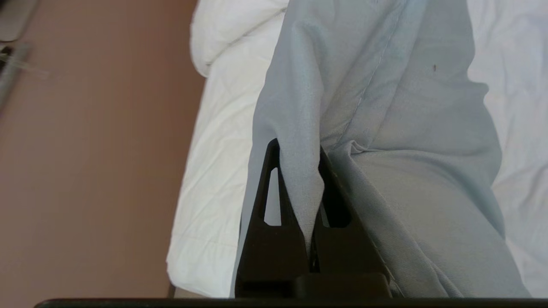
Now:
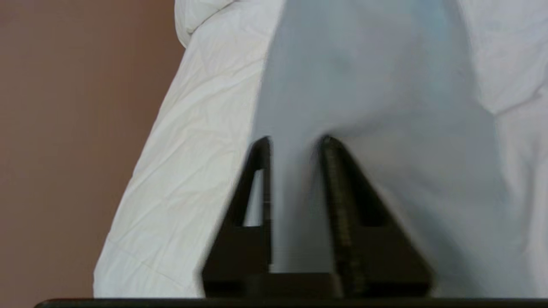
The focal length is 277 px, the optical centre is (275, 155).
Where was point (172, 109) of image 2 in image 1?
[207, 127]
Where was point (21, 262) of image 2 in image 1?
[90, 273]
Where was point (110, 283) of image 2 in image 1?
[184, 263]
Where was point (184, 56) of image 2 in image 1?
[207, 84]
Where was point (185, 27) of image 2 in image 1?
[203, 60]
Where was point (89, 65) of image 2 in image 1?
[118, 101]
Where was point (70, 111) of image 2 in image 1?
[109, 141]
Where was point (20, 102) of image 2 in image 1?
[71, 140]
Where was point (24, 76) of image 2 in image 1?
[72, 118]
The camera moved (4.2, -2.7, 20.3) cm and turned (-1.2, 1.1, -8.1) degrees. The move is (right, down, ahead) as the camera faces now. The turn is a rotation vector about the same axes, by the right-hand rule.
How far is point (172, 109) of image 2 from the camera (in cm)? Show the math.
In image 1: (207, 127)
Lens distortion: small
Corrected for the turn = (207, 127) rotated by (1.2, -1.1, 8.1) degrees = (206, 111)
Parallax in x = 206 - 172 = 34 px
Pixels from centre = 206 - 275 = -69 px
Depth = (focal length × move right - pixels from centre × move ahead) / parallax = (277 × 4.2 - (-69) × 20.3) / 34 = (1163.4 - (-1400.7)) / 34 = 2564.1 / 34 = 75.4 cm
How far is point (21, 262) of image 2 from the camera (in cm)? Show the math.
In image 1: (90, 273)
Lens distortion: small
Corrected for the turn = (90, 273) rotated by (1.2, -1.1, 8.1) degrees = (69, 240)
Parallax in x = 69 - 21 = 48 px
Pixels from centre = 69 - 275 = -206 px
Depth = (focal length × move right - pixels from centre × move ahead) / parallax = (277 × 4.2 - (-206) × 20.3) / 48 = (1163.4 - (-4181.8)) / 48 = 5345.2 / 48 = 111.4 cm
